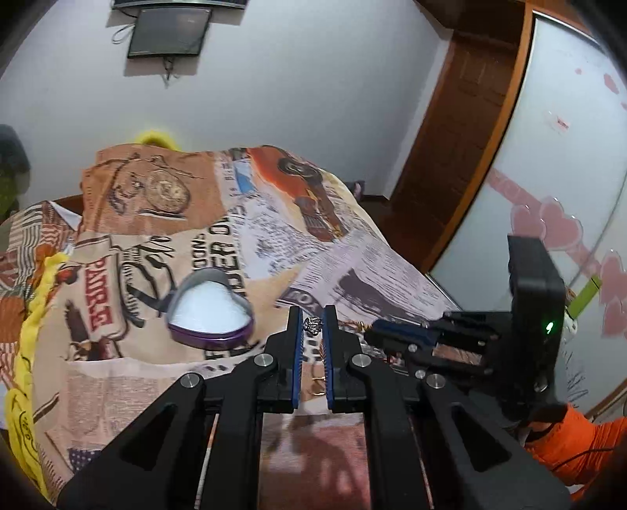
What's the range from the camera to the surface at (x=210, y=108)? Report lengths in centimeters. Tell me briefly.

108.4 centimeters.

is the surface at (x=231, y=426) closer than 9.4 centimeters to the camera

Yes

Estimate the camera's range to the surface at (x=474, y=207). Report lengths in centimeters. Answer in a sentence.

The camera is 108.2 centimeters from the surface at (x=474, y=207).

Of the surface at (x=306, y=152) and the surface at (x=486, y=337), which has the smaller depth? Answer in a sentence.

The surface at (x=486, y=337) is nearer the lens.

Identify whichever of the surface at (x=388, y=61) and the surface at (x=296, y=201) lies farther from the camera. Answer in a sentence.

The surface at (x=388, y=61) lies farther out.

Next, the distance between the surface at (x=486, y=337) and the surface at (x=210, y=108). Report lengths in centimeters. Tell me briefly.

About 147.1 centimeters, straight-line.

What is the direct line distance between the surface at (x=306, y=152) and the surface at (x=231, y=426)? Report lengths in centimeters. Tell me briefly.

Estimated: 174.9 centimeters.

